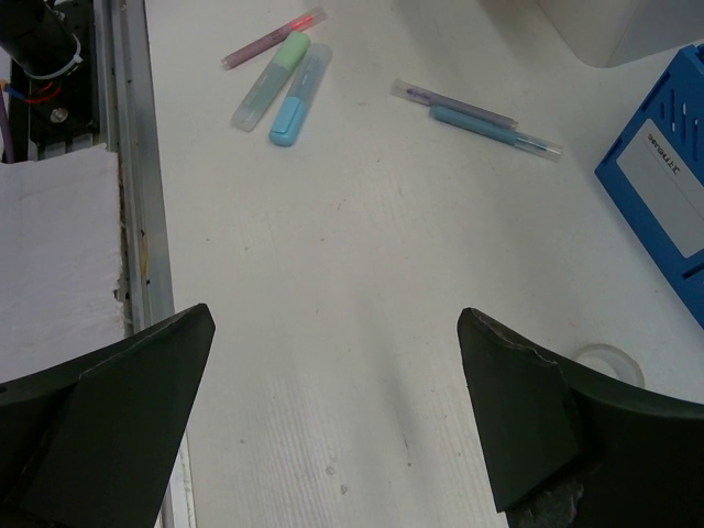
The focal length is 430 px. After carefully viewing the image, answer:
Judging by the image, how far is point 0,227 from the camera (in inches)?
16.12

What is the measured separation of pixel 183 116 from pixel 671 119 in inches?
16.09

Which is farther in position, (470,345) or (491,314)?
(491,314)

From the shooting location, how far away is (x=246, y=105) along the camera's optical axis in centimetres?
41.2

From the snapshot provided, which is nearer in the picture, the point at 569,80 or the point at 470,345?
the point at 470,345

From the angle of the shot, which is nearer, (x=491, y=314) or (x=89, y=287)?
(x=491, y=314)

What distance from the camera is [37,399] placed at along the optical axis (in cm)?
7.0

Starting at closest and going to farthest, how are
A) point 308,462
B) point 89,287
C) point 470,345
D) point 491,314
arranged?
point 470,345 → point 308,462 → point 491,314 → point 89,287

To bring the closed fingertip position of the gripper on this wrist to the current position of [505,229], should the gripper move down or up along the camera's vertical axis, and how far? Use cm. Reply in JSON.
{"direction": "up", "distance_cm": 5.0}

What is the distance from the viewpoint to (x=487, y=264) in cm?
33.9

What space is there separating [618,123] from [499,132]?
104mm

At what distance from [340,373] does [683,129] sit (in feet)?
0.897

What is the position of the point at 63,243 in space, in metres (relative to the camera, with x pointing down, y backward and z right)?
(-0.025, -0.393, -0.266)

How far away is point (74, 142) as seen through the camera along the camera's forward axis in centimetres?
44.1

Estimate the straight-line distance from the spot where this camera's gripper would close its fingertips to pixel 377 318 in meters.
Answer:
0.188

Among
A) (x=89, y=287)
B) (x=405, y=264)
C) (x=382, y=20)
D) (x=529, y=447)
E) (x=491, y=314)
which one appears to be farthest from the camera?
(x=382, y=20)

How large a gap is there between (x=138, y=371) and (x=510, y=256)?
0.299 meters

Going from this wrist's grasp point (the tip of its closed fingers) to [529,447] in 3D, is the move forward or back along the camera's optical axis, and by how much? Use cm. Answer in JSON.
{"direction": "back", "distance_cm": 5.6}

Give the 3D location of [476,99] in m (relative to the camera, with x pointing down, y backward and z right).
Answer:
(-0.158, -0.396, 0.115)

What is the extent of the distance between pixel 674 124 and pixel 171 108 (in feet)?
1.403

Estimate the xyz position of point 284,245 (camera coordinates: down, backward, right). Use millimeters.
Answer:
(-21, -366, -58)

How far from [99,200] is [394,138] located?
0.931ft

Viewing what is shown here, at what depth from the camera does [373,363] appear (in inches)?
12.69

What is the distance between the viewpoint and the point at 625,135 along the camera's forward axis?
307 millimetres

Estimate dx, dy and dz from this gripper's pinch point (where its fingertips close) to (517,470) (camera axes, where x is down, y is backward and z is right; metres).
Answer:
(0.030, 0.049, 0.045)

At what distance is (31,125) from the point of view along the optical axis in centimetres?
44.5

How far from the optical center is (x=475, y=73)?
40.7 cm
